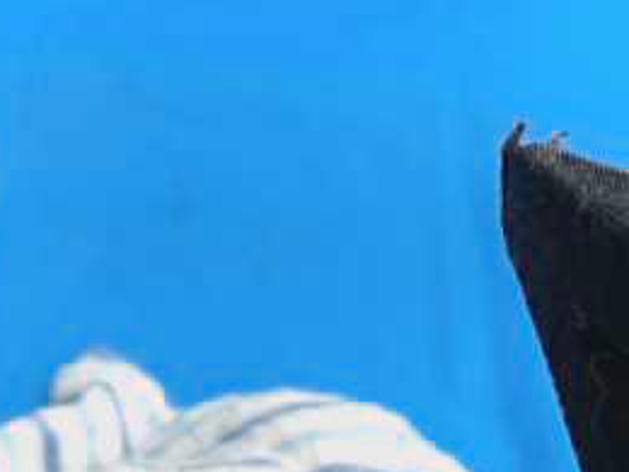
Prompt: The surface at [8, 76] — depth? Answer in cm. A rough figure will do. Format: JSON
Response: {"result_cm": 60}

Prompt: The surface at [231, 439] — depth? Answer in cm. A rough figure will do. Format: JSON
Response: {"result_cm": 42}

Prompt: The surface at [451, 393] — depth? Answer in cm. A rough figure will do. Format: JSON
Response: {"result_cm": 51}

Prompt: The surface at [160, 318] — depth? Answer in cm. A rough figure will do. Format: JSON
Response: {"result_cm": 52}

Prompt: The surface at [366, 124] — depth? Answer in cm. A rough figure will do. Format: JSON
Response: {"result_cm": 60}

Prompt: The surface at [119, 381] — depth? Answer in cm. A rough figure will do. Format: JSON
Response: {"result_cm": 47}

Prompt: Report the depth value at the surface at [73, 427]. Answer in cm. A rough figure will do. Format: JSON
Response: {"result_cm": 44}

